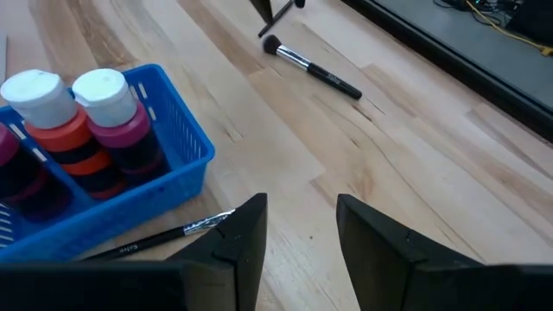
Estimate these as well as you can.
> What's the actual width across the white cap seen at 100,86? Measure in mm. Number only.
25
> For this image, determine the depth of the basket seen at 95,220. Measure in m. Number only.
0.164
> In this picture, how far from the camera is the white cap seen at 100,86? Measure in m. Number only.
0.153
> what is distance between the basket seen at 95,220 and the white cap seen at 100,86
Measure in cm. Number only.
7.8
